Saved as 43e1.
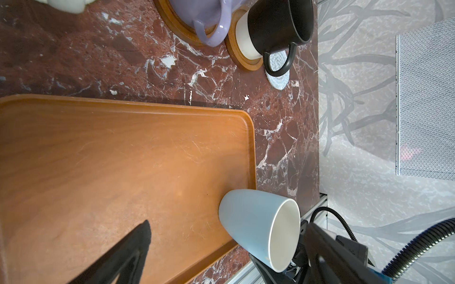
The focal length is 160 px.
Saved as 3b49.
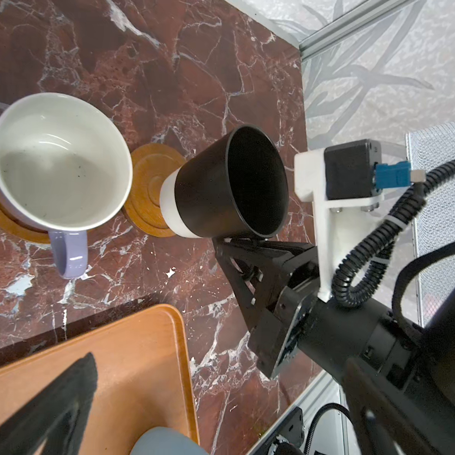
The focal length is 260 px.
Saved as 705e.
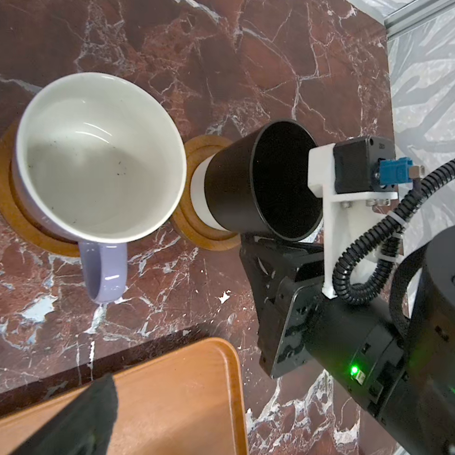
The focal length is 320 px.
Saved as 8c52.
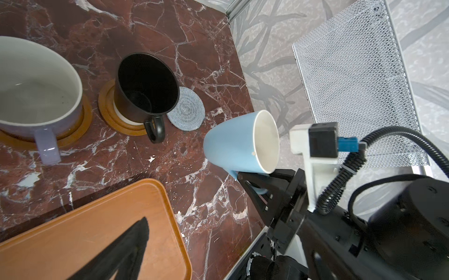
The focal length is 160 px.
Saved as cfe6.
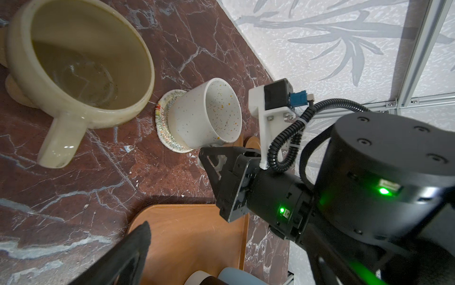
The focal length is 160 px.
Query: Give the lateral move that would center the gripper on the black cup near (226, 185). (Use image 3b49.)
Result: For the fingers to line up with the black cup near (226, 185), the hand should shift 0.8 cm right.
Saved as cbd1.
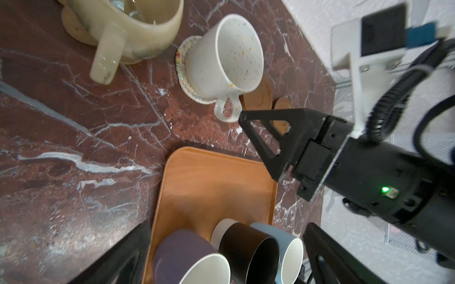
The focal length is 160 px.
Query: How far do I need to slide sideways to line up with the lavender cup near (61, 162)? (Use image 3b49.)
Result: The lateral offset of the lavender cup near (61, 162) from the gripper fingertips is 15.0 cm left.
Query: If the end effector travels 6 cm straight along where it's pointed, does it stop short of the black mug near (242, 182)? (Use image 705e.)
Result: yes
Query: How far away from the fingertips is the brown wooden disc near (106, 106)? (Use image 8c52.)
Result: The brown wooden disc near (106, 106) sits 29.2 cm from the gripper's fingertips.
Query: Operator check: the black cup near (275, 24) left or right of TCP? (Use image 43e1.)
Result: With respect to the fingers, the black cup near (275, 24) is located on the right.
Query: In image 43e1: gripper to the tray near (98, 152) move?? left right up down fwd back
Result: Your fingertips get to the tray near (98, 152) if you move the hand 12.7 cm left, 0.7 cm up and 7.9 cm forward.
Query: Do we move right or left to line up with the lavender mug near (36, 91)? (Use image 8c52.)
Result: Relative to the gripper, the lavender mug near (36, 91) is on the left.
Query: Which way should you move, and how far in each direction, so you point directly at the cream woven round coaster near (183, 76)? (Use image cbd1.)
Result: To center the cream woven round coaster near (183, 76) on the tool axis, the gripper moves 6.7 cm left and 6.0 cm up.
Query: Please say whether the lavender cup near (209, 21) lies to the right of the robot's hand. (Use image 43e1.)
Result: no
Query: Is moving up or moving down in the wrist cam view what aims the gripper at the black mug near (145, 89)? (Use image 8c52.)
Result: As shown by the wrist cam, the gripper reaches the black mug near (145, 89) in aim by moving up.
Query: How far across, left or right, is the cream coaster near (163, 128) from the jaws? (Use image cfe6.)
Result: I need to move sideways to line up with the cream coaster near (163, 128), and the move is 10.1 cm left.
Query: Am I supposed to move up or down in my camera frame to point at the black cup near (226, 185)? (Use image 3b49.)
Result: To face the black cup near (226, 185) head-on, the arm should shift in its camera frame up.
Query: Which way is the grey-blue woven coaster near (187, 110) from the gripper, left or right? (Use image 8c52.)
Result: Measured against the claw, the grey-blue woven coaster near (187, 110) lies left.
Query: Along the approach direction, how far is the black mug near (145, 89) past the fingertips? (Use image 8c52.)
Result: The axial distance from the jaws to the black mug near (145, 89) is 25.3 cm.
